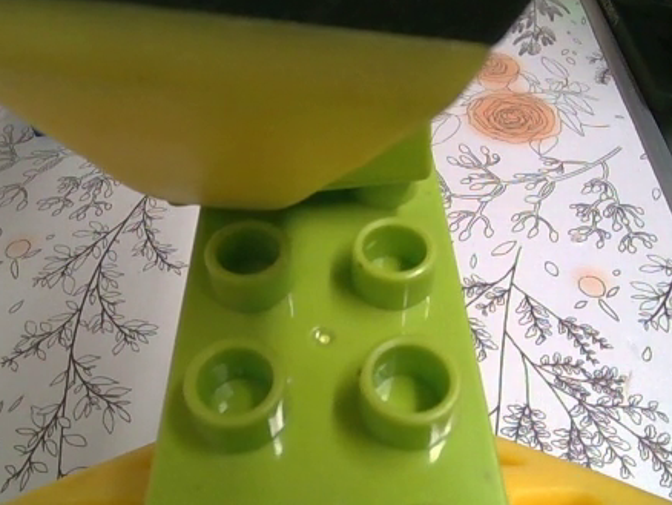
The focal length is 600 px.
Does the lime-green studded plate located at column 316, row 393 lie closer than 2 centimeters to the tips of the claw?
no
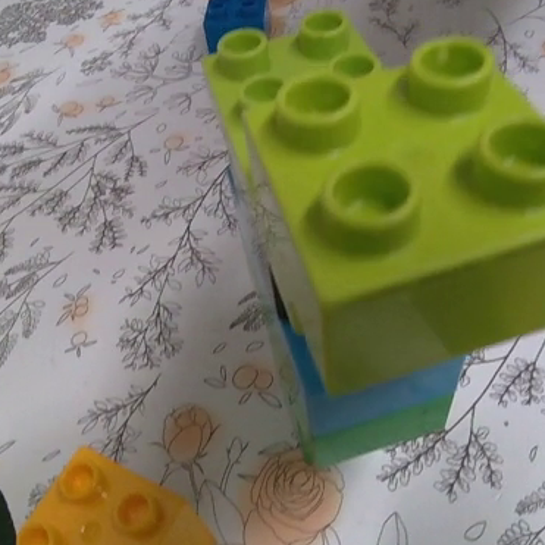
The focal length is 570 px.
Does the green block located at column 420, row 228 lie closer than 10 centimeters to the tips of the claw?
yes
